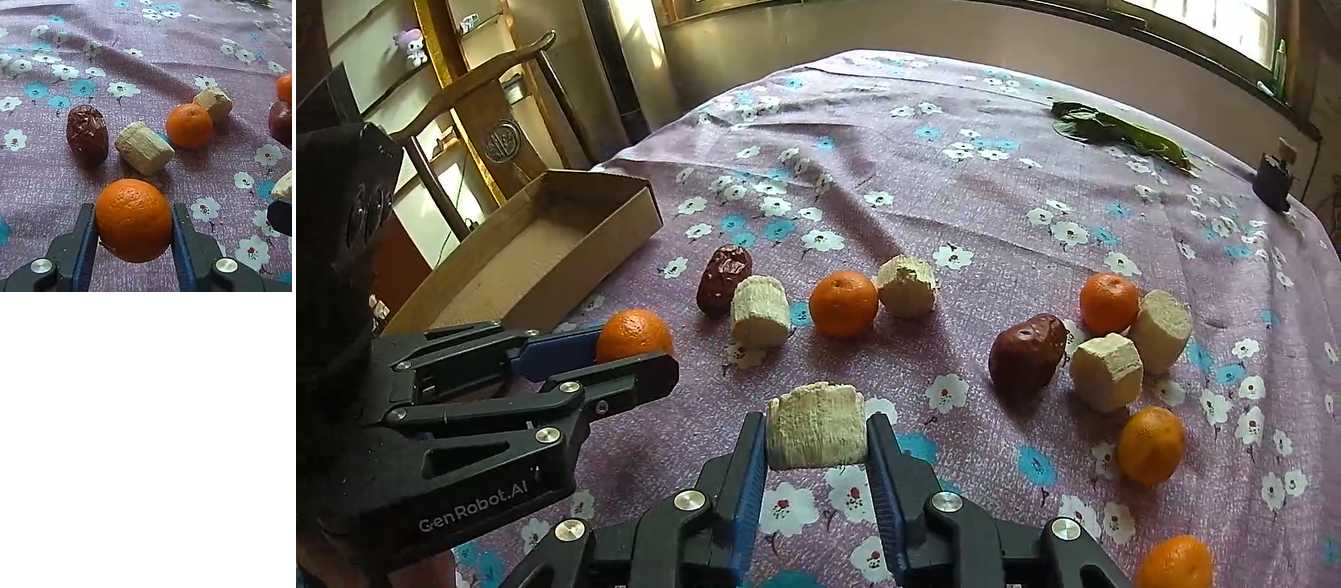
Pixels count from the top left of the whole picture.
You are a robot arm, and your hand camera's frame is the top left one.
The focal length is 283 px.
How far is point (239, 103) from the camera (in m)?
0.253
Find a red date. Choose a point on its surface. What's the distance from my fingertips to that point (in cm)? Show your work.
Where the fingertips would meet: at (133, 211), depth ≈ 13.1 cm
Red date: at (88, 130), depth ≈ 18.0 cm
Forward = object depth - fingertip depth = 18.0 - 13.1 = 4.9 cm
Right of the fingertips ≈ -3.0 cm
Down from the fingertips ≈ -4.0 cm
Distance = sqrt(forward^2 + right^2 + down^2) = sqrt(4.9^2 + (-3.0)^2 + (-4.0)^2) = 7.0 cm
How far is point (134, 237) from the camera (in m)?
0.102
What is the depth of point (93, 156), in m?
0.181
